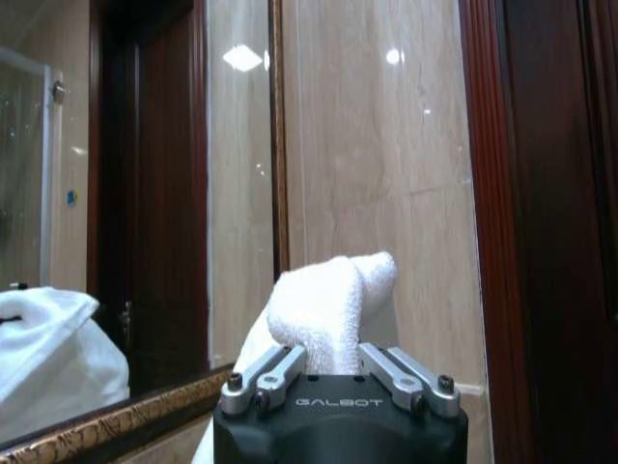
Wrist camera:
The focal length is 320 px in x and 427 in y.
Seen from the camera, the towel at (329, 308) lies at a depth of 18.5 centimetres.
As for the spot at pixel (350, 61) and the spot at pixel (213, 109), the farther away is the spot at pixel (213, 109).
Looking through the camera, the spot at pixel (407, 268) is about 63.4 centimetres away.
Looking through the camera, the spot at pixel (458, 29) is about 61.7 centimetres away.
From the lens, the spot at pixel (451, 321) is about 58.2 centimetres away.
